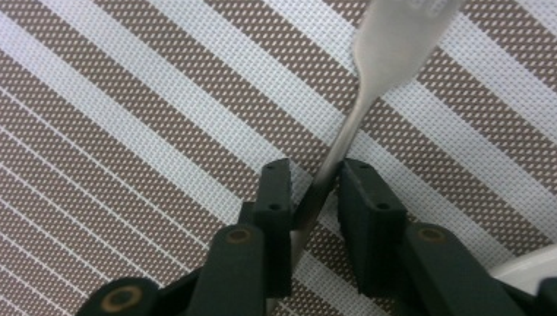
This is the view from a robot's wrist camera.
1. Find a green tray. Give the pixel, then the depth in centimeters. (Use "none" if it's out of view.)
none
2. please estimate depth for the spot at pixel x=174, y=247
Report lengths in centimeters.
12.2
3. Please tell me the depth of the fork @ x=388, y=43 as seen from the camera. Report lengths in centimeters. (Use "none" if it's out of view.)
8.3
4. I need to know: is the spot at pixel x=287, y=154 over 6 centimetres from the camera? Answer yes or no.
Yes
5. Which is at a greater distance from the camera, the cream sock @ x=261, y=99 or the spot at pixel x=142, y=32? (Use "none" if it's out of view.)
none
